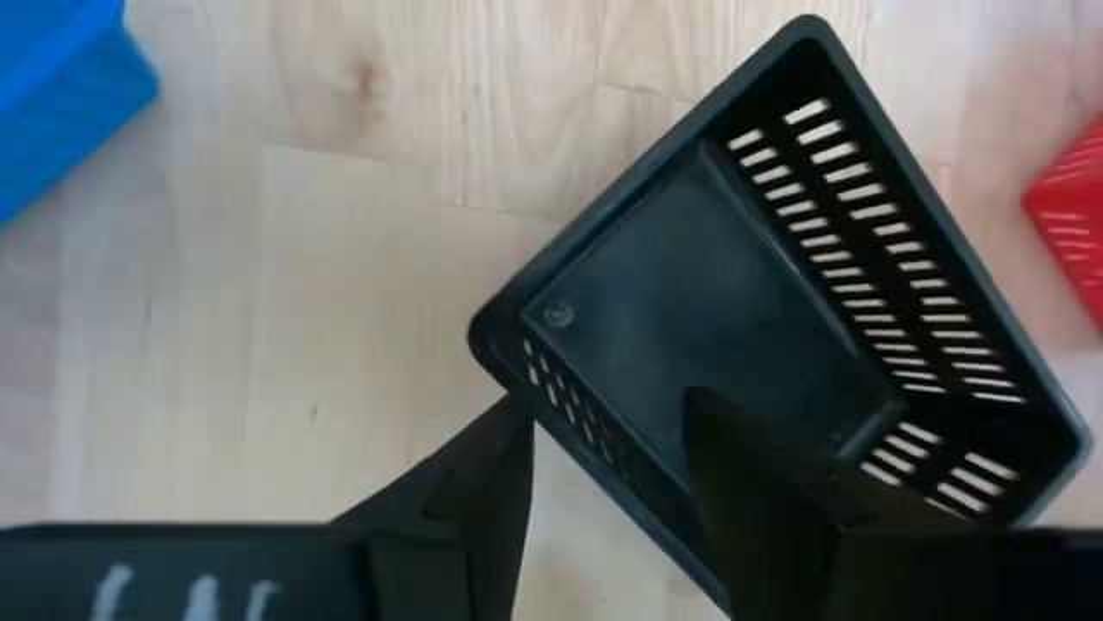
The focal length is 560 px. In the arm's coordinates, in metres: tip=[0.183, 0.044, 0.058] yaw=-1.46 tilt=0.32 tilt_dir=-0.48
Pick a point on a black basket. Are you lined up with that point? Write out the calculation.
Black basket: pixel (764, 275)
Spot straight below the gripper: (556, 355)
Error right in the picture ≈ 0.074 m
Error up in the picture ≈ 0.023 m
Picture right, in the arm's axes = (cos(yaw), sin(yaw)) = (cos(-1.46), sin(-1.46)) = (0.111, -0.994)
Picture up, in the arm's axes = (-sin(yaw), cos(yaw)) = (0.994, 0.111)
Move = error right × picture right + error up × picture up = 0.074 × (0.111, -0.994) + 0.023 × (0.994, 0.111) = (0.031, -0.071) m
New position = tip + move = (0.183, 0.044) + (0.031, -0.071) = (0.214, -0.027) m
Length of the move = √(0.031² + (-0.071)²) = 0.077 m
Lined up (within 0.02 m)? 0.077 ≥ 0.02, so no
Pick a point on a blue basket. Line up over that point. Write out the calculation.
Blue basket: pixel (78, 78)
Spot straight below the gripper: (556, 355)
Error right in the picture ≈ -0.098 m
Error up in the picture ≈ 0.062 m
Picture right, in the arm's axes = (cos(yaw), sin(yaw)) = (cos(-1.46), sin(-1.46)) = (0.111, -0.994)
Picture up, in the arm's axes = (-sin(yaw), cos(yaw)) = (0.994, 0.111)
Move = error right × picture right + error up × picture up = -0.098 × (0.111, -0.994) + 0.062 × (0.994, 0.111) = (0.051, 0.104) m
New position = tip + move = (0.183, 0.044) + (0.051, 0.104) = (0.234, 0.148) m
Length of the move = √(0.051² + 0.104²) = 0.116 m
Lined up before moving (within 0.02 m)? 0.116 ≥ 0.02, so no
